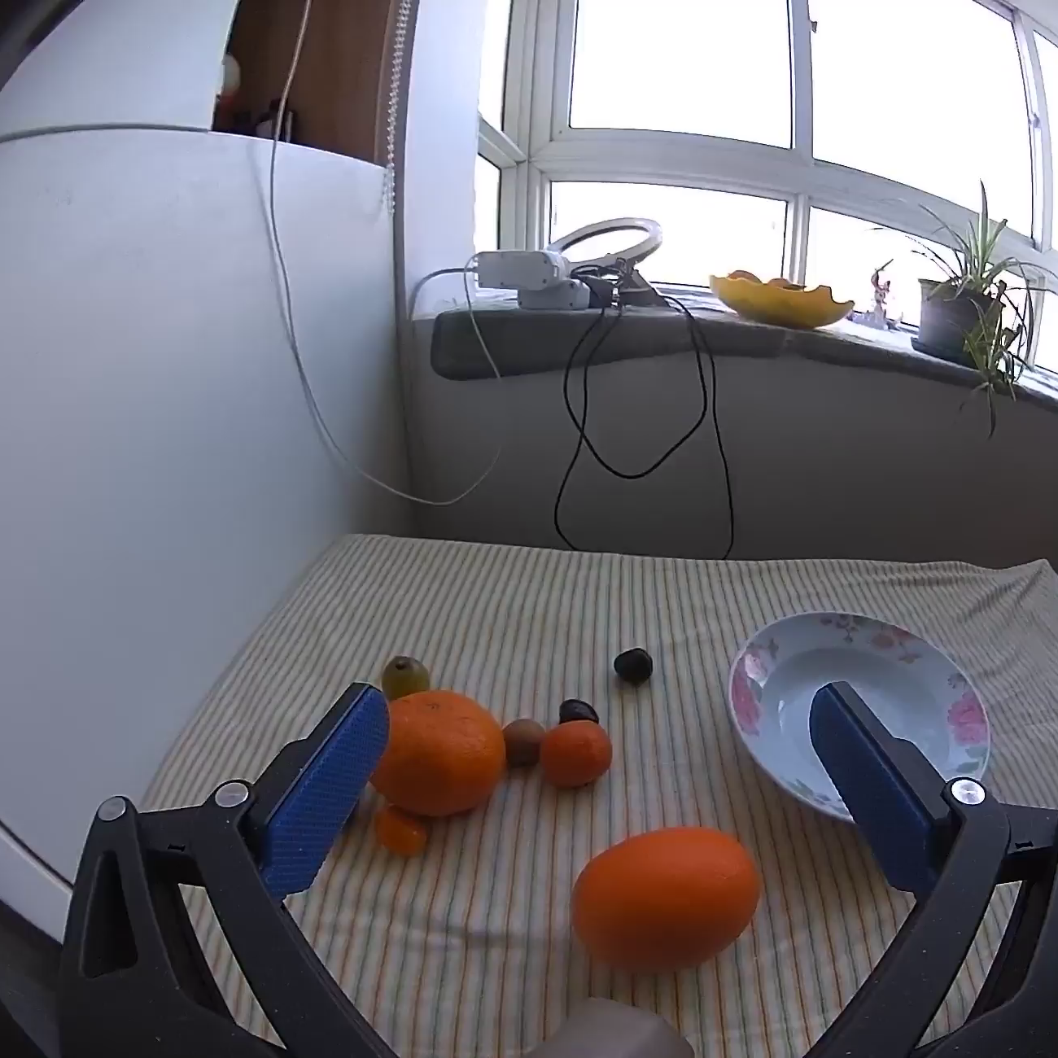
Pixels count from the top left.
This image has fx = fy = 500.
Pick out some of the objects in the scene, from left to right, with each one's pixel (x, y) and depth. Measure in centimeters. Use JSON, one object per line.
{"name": "orange oval fruit", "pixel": [400, 833], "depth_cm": 19.9}
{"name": "green olive", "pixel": [402, 676], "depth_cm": 28.6}
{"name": "orange oval fruit", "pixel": [444, 754], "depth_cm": 20.8}
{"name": "brown nut", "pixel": [522, 737], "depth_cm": 26.1}
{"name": "small black ball", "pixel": [570, 710], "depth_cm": 27.8}
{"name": "orange oval fruit", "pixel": [573, 754], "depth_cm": 23.8}
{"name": "white ring light", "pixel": [634, 255], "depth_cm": 78.4}
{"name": "small black ball", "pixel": [635, 666], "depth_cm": 31.4}
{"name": "orange oval fruit", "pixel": [666, 900], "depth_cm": 14.1}
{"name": "yellow bowl", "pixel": [772, 302], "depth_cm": 53.7}
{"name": "white floral plate", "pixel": [920, 695], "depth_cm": 27.4}
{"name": "potted green plant", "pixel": [981, 316], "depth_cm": 43.2}

